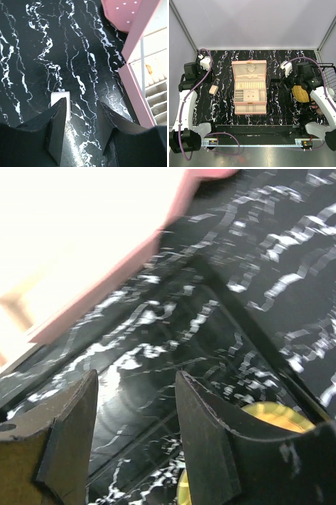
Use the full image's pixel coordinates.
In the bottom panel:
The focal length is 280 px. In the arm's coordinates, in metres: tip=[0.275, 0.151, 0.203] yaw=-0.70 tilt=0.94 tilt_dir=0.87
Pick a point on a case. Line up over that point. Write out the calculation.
Case: pixel (53, 253)
Spot straight below the gripper: (137, 365)
Offset right in the image ≈ -0.084 m
Offset up in the image ≈ 0.115 m
Image right, in the arm's axes = (cos(yaw), sin(yaw)) = (cos(-0.70), sin(-0.70)) = (0.765, -0.644)
Image up, in the arm's axes = (-sin(yaw), cos(yaw)) = (0.644, 0.765)
Move = offset right · image right + offset up · image up = -0.084 · (0.765, -0.644) + 0.115 · (0.644, 0.765) = (0.010, 0.142) m
Goal = tip + move = (0.275, 0.151) + (0.010, 0.142) = (0.285, 0.293) m
Distance to move = √(0.010² + 0.142²) = 0.142 m
Lined up before the move (within 0.02 m)? 0.142 ≥ 0.02, so no
